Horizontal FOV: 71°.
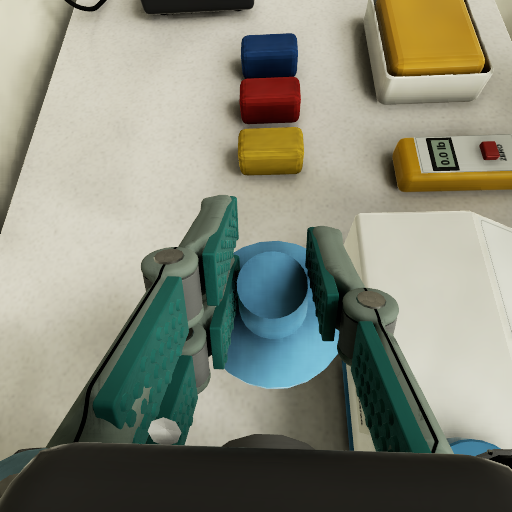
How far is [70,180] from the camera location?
416 mm

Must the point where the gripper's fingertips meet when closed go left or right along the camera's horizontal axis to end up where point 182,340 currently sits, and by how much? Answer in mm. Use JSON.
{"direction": "left", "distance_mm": 25}

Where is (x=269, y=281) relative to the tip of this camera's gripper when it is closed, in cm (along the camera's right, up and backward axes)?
(-0.1, -0.5, 0.2)

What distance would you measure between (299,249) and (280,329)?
0.156 feet

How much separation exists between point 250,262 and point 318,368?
0.06 metres

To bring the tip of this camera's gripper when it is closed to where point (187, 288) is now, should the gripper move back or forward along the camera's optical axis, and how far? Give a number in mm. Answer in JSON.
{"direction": "back", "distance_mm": 41}

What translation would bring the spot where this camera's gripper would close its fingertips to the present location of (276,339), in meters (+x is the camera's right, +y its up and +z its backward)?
(0.003, -0.031, -0.017)

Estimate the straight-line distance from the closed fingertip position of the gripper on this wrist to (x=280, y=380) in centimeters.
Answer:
5.0

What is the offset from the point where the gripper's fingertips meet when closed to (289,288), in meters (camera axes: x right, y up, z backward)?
(0.006, -0.007, 0.003)

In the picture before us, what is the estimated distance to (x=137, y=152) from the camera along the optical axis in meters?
0.43

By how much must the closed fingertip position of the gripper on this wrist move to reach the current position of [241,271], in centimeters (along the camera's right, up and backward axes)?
(-1.1, -0.1, 0.0)

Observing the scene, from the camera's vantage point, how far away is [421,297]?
0.745ft

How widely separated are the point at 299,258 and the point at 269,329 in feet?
0.14

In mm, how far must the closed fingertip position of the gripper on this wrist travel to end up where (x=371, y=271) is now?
125

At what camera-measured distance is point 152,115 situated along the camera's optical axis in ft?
1.47

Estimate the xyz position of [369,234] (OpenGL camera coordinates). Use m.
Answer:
(0.079, 0.015, -0.247)

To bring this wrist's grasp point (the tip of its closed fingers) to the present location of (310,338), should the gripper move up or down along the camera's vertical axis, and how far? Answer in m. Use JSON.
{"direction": "down", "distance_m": 0.030}

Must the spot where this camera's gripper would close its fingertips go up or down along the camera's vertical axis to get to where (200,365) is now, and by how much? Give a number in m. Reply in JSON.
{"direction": "down", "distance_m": 0.028}

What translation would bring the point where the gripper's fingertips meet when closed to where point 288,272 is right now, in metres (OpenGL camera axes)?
(0.006, -0.002, 0.001)

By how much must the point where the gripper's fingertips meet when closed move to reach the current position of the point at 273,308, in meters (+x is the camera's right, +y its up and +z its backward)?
(0.000, -0.014, 0.006)
